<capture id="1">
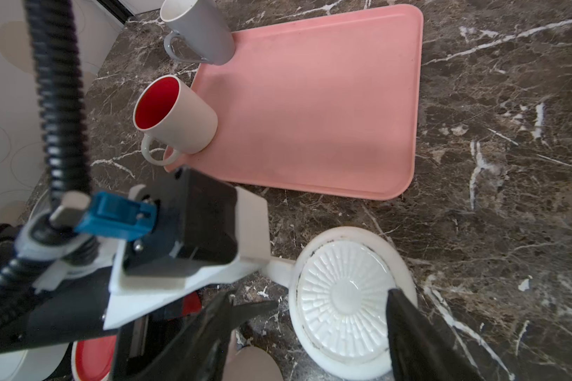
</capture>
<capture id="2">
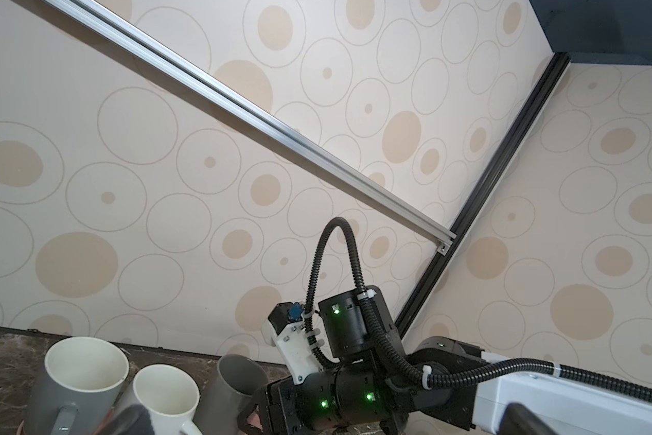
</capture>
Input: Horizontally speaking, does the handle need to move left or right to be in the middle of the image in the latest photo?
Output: right
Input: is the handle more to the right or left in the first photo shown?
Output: left
